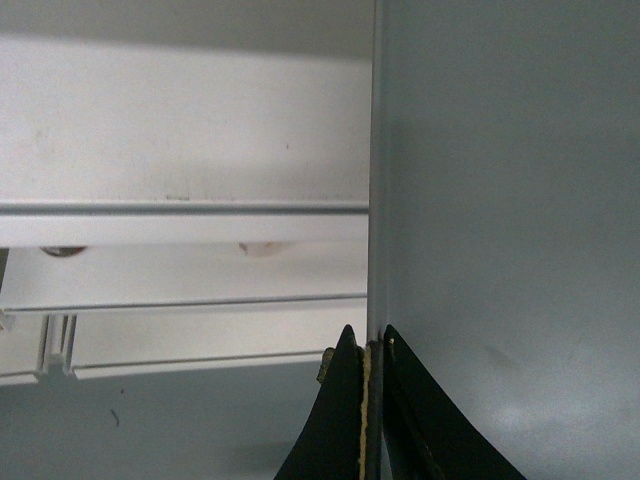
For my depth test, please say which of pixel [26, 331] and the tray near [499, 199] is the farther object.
Pixel [26, 331].

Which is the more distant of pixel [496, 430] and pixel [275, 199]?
Pixel [275, 199].

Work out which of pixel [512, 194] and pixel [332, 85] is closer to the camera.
Pixel [512, 194].

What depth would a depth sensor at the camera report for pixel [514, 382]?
4.2 inches.

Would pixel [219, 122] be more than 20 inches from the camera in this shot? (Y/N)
N.

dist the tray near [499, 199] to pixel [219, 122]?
8.7 inches.

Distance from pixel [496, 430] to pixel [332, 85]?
10.7 inches.

